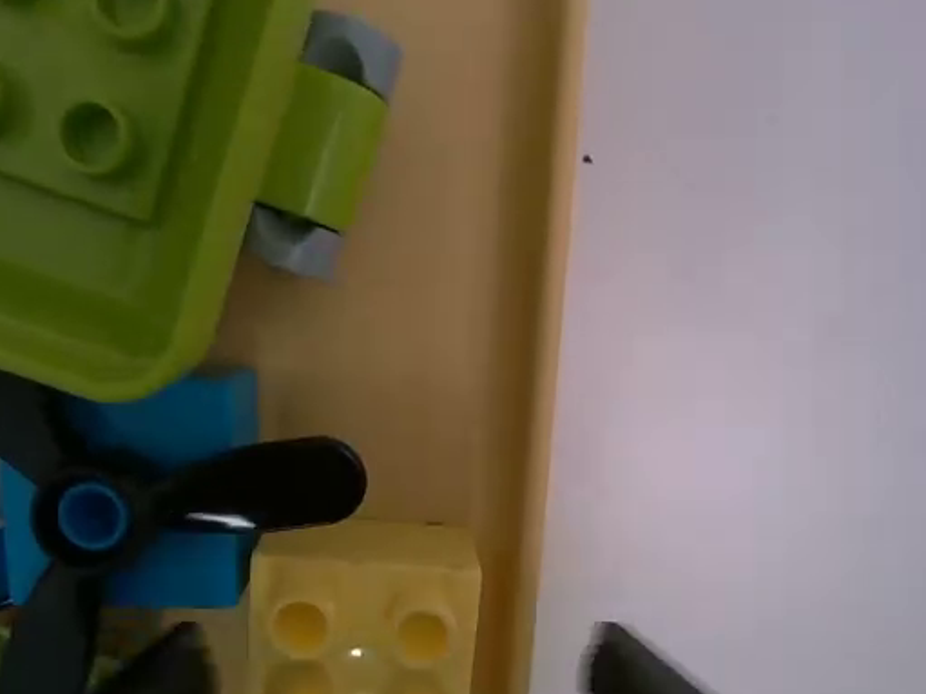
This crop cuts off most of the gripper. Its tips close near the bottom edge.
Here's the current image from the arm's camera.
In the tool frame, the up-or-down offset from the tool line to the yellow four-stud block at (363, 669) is 0.3 cm down.
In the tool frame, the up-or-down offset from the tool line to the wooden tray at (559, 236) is 4.9 cm up.
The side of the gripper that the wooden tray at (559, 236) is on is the right.
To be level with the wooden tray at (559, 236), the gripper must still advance 3.7 cm.
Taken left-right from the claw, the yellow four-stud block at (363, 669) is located 0.5 cm left.
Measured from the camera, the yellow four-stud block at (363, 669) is 9.8 cm away.
